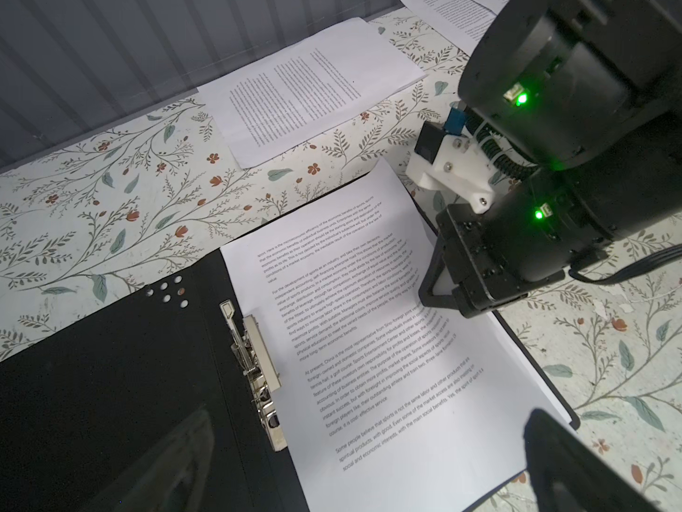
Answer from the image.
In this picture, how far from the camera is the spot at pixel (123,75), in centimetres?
49.8
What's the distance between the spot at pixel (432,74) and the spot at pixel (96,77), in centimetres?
49.3
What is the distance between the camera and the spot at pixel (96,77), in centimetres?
48.7
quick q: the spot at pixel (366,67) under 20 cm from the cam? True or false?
false
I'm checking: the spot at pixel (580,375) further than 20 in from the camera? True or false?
false
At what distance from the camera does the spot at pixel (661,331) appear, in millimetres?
260
